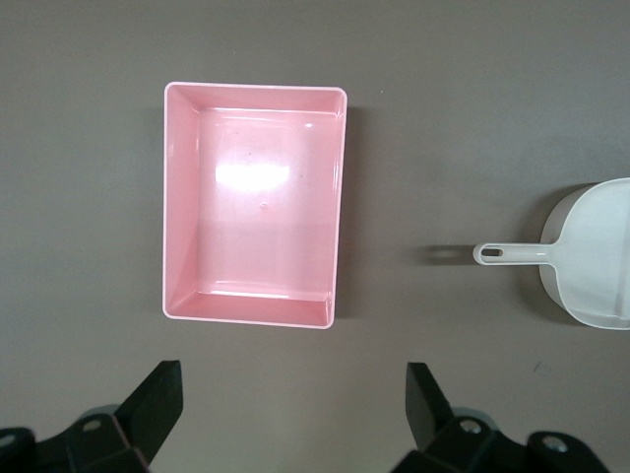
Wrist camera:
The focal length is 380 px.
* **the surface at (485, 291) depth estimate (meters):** 0.612
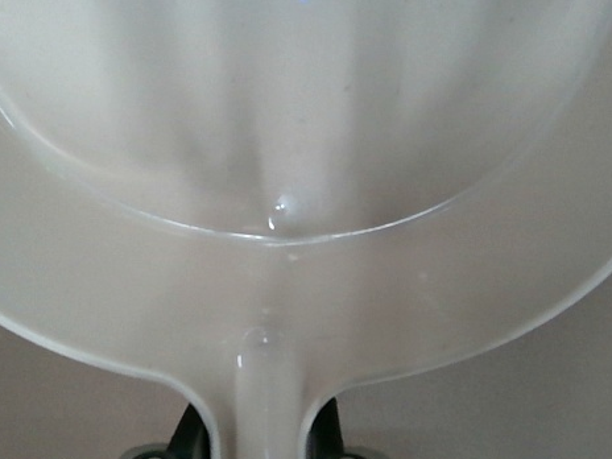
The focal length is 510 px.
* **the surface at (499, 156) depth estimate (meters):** 0.175
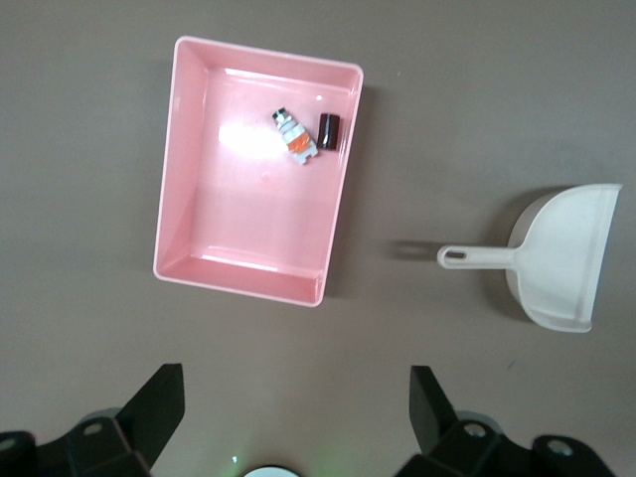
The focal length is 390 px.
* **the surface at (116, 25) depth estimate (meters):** 0.576
